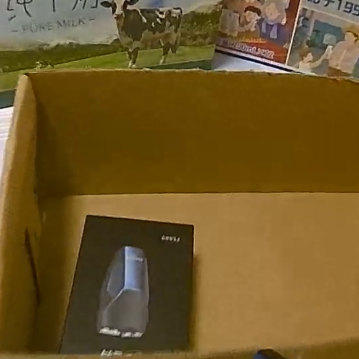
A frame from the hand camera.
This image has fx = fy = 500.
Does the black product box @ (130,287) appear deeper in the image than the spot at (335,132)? No
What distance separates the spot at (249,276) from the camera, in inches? 15.3 in
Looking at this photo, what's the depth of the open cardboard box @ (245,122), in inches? 15.4 in
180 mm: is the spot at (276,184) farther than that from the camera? Yes
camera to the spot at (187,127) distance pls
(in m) 0.388 m
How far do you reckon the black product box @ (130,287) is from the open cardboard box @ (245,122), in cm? 16.1 cm
